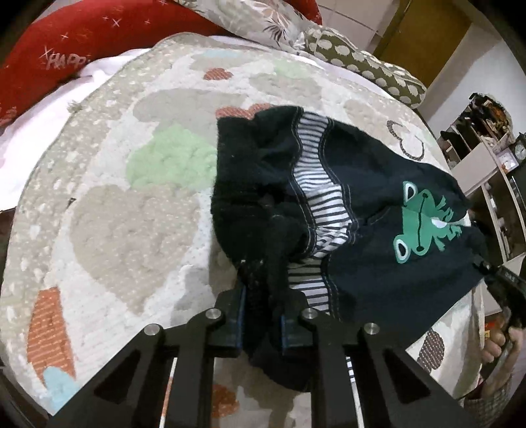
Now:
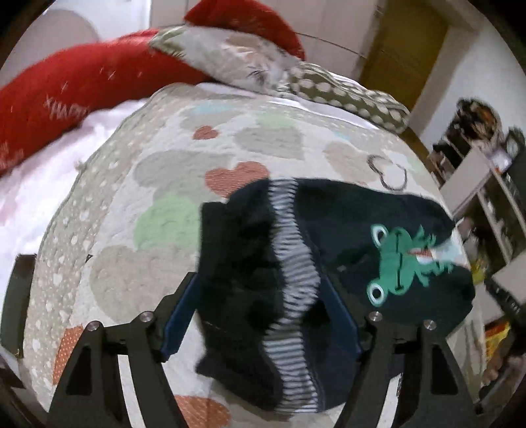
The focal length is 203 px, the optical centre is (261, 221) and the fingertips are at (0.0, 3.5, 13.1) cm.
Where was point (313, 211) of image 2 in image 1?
[341, 156]
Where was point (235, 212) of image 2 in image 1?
[262, 132]
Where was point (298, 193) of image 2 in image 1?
[328, 132]
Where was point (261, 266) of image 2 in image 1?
[288, 197]
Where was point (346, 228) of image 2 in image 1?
[373, 179]
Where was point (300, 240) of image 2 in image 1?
[331, 177]
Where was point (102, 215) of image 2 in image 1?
[91, 153]
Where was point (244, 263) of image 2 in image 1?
[270, 191]
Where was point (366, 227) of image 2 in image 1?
[393, 182]
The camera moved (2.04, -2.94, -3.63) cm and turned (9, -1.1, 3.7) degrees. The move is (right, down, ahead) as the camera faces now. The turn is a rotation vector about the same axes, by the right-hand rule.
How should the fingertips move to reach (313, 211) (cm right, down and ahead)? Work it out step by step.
In image 1: (341, 156)
Lens distortion: too large to triangulate
Depth by eye ≈ 24.7 cm
Right of the camera ≈ 6.6 cm
Down from the camera ≈ -1.2 cm
From the fingertips = (right, down, depth) − fingertips = (6.6, -1.2, 24.7) − (0.0, 3.5, 13.1) = (6.6, -4.7, 11.6) cm
If I closed now, would that point be between the fingertips? no
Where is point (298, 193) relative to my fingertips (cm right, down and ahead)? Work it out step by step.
In image 1: (328, 132)
Lens distortion: too large to triangulate
Depth by eye ≈ 24.0 cm
Right of the camera = (x − centre x) × depth / focal length = (298 − 261) × 24.0 / 203 = 4.4 cm
Down from the camera = (y − centre y) × depth / focal length = (193 − 221) × 24.0 / 203 = -3.3 cm
From the fingertips = (right, down, depth) − fingertips = (4.4, -3.3, 24.0) − (0.0, 3.5, 13.1) = (4.4, -6.8, 10.9) cm
If I closed now, would that point be between the fingertips? no
